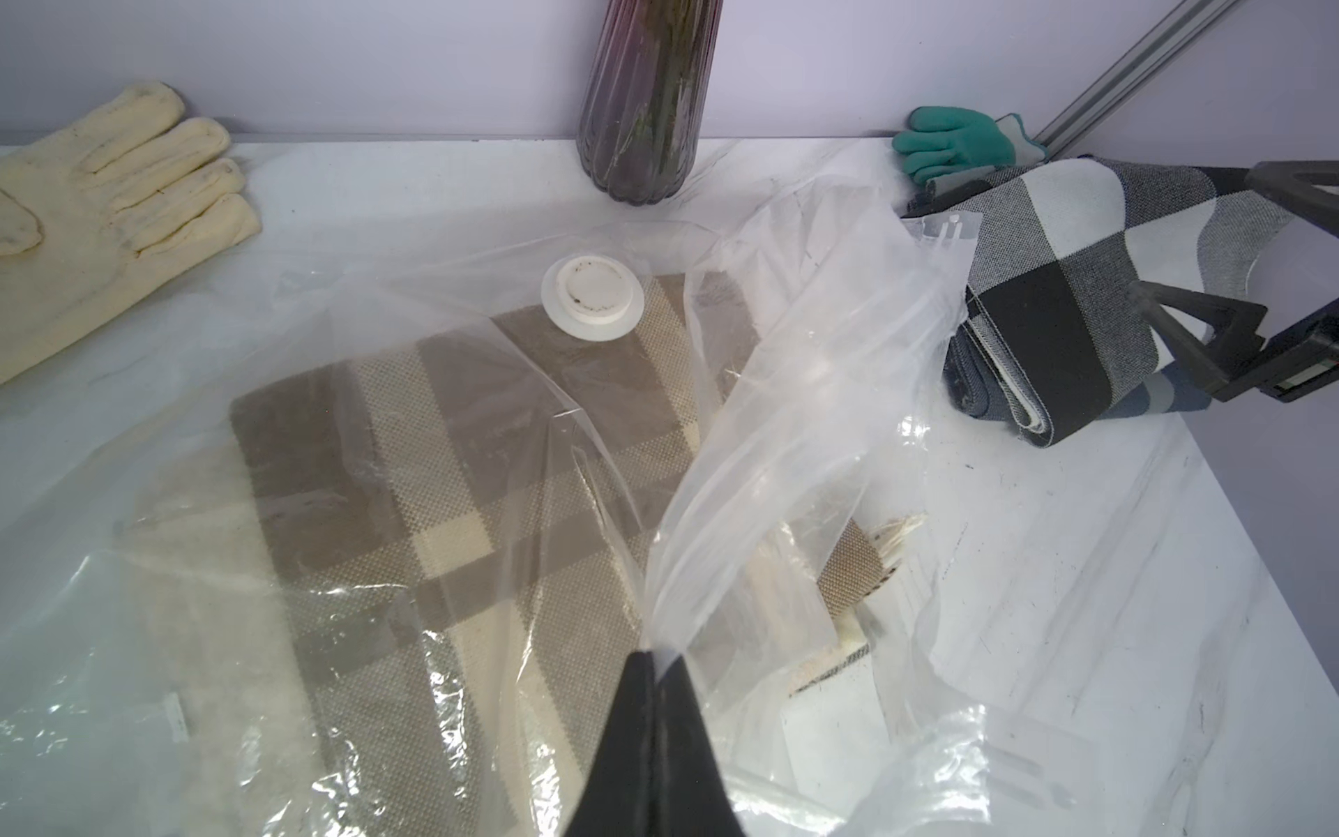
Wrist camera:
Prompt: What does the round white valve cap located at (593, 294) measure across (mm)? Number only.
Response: 62

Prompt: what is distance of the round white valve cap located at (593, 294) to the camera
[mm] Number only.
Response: 285

